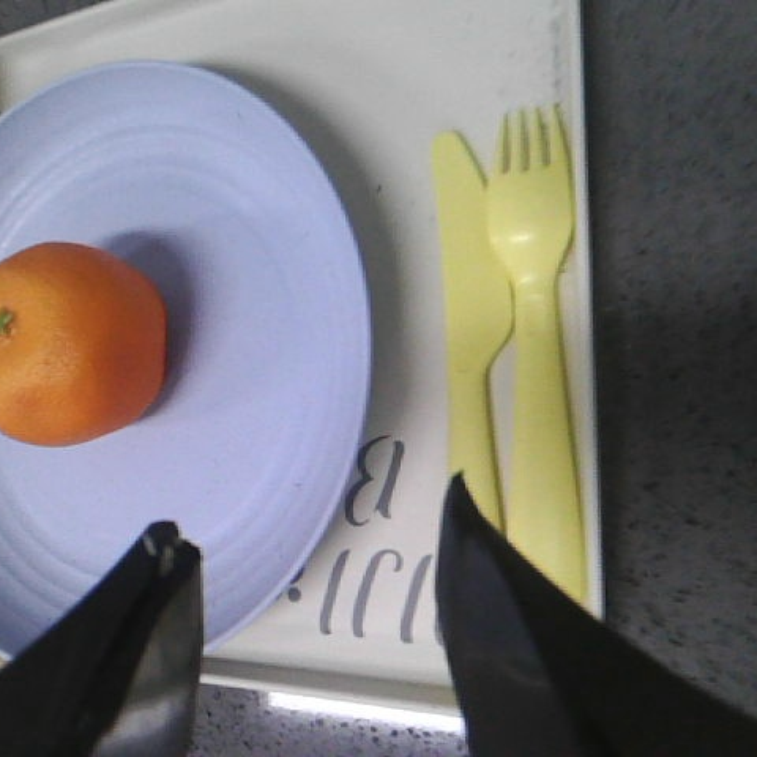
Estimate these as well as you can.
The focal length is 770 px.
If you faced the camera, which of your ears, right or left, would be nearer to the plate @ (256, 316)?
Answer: right
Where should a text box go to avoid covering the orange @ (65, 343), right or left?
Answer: right
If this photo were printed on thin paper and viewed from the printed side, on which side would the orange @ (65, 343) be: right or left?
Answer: left
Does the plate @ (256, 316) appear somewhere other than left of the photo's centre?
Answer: no
